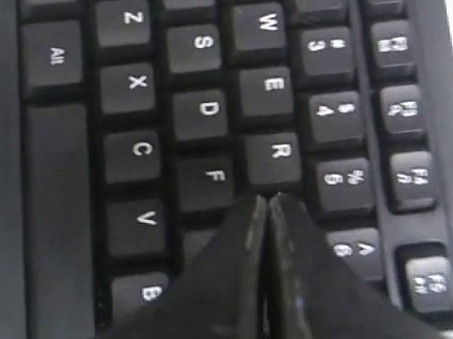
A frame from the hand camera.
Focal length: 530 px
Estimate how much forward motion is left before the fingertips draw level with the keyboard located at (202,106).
roughly 3.7 centimetres
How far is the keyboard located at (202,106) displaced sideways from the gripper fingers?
left 1.7 centimetres
